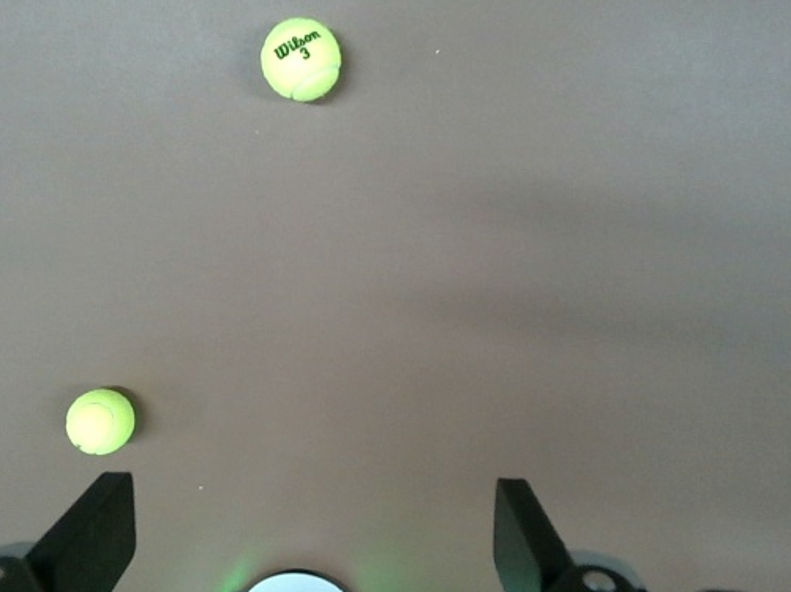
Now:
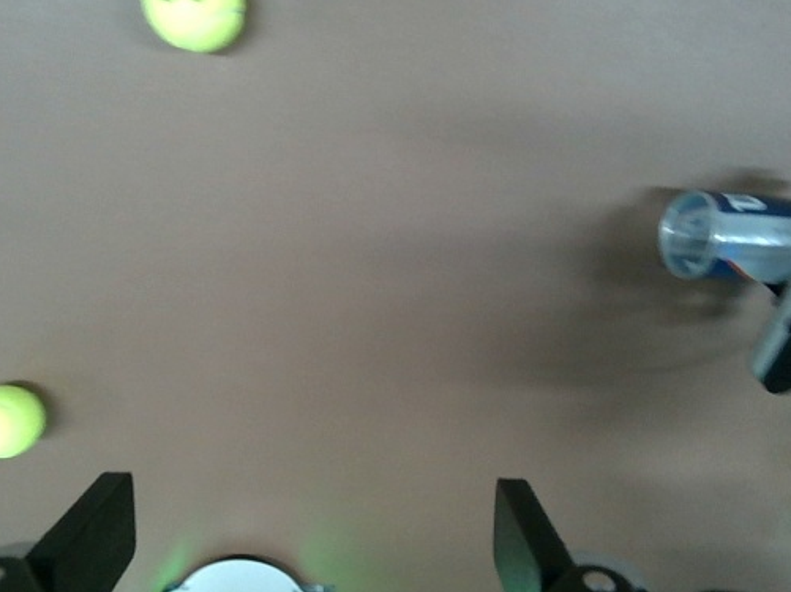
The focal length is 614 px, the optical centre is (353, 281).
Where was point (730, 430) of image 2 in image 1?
[788, 476]
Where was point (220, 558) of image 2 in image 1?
[281, 571]
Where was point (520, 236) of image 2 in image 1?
[579, 273]
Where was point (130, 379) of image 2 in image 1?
[214, 390]
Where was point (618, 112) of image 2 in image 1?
[672, 163]
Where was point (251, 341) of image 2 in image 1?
[326, 361]
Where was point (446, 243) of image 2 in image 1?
[509, 278]
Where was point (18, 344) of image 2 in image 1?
[120, 353]
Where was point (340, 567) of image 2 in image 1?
[395, 590]
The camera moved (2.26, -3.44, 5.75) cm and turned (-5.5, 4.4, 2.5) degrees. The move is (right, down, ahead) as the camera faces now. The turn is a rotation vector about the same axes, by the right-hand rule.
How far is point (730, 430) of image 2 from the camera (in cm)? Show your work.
Same point in image 1: (788, 476)
Lens distortion: small
With the camera's turn undone = (788, 476) rotated by (5.5, -4.4, -2.5) degrees = (718, 388)
Shift in y = 388 - 430 = -42 px
Pixels from centre = 388 - 281 = 107 px
Depth = (focal length * move down - pixels from centre * move ahead) / shift = (614 * (-3.44) - 107 * 5.75) / (-42) = (-2112.16 - 615.25) / (-42) = -2727.41 / (-42) = 64.9 cm
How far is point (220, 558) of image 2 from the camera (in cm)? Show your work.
Same point in image 1: (281, 571)
Lens distortion: small
With the camera's turn undone = (281, 571) rotated by (5.5, -4.4, -2.5) degrees = (248, 508)
Shift in y = 508 - 558 = -50 px
Pixels from centre = 508 - 281 = 227 px
Depth = (focal length * move down - pixels from centre * move ahead) / shift = (614 * (-3.44) - 227 * 5.75) / (-50) = (-2112.16 - 1305.25) / (-50) = -3417.41 / (-50) = 68.3 cm
